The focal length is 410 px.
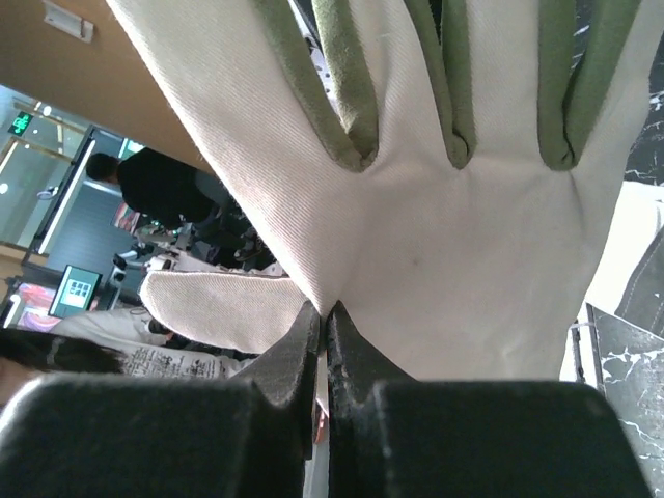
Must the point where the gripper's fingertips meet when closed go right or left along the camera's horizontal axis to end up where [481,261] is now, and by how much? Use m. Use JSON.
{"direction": "right", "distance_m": 0.063}

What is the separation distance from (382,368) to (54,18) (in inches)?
46.81

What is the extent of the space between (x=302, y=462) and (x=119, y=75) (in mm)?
1215

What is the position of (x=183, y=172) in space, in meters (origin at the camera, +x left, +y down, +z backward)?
(0.987, -0.533, -2.676)

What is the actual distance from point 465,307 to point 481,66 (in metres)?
0.093

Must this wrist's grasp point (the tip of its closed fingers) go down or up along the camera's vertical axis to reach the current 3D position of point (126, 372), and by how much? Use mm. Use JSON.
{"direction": "down", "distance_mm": 265}

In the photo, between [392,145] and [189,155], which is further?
[189,155]

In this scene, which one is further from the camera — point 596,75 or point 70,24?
point 70,24

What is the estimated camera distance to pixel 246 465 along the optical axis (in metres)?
0.031

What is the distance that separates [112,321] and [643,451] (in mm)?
1217

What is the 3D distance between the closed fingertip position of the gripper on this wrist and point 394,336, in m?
0.032

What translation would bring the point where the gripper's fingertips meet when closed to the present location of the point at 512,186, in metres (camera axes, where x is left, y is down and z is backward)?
(-0.069, -0.045, -0.001)

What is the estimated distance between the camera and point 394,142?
130 mm

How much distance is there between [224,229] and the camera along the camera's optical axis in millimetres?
2897

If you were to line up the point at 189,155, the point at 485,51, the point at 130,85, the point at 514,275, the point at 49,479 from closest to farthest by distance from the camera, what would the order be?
the point at 49,479
the point at 485,51
the point at 514,275
the point at 130,85
the point at 189,155

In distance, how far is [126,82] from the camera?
41.56 inches

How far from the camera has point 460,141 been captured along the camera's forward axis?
0.140 meters

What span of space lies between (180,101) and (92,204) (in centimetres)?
383.2

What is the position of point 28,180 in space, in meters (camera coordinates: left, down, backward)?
(2.448, -0.592, -3.236)

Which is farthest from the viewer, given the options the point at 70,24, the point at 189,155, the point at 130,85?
the point at 189,155

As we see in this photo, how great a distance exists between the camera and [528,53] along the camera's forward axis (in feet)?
0.421

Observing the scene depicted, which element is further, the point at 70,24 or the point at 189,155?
the point at 189,155

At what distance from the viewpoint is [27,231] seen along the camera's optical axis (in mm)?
3155

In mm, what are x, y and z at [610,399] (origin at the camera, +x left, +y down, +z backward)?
(-255, 134, -369)

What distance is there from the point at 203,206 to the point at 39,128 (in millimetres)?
1843

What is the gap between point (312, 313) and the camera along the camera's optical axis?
0.403 feet

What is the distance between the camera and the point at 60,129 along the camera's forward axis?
3439 mm
